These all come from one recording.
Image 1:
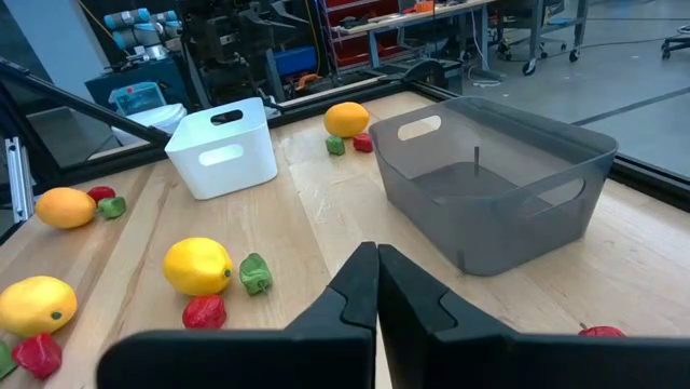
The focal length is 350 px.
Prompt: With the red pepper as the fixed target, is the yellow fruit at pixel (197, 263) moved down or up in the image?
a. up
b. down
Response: b.

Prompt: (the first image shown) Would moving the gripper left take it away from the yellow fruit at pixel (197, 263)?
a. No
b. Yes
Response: a.

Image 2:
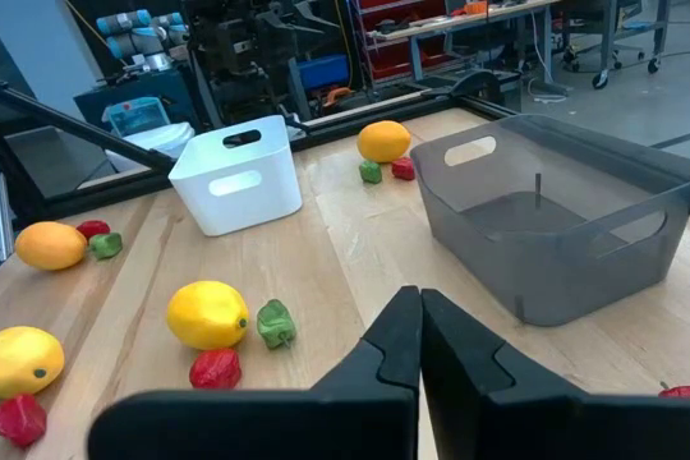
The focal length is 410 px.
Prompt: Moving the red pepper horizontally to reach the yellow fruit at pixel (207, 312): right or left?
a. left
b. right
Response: b.

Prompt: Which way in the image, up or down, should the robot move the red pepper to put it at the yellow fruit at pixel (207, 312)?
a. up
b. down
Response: a.

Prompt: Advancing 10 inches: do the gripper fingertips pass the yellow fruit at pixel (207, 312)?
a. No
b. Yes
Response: b.

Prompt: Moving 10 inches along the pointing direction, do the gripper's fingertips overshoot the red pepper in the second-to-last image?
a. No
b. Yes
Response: b.

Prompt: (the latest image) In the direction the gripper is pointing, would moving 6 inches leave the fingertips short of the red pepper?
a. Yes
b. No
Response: b.

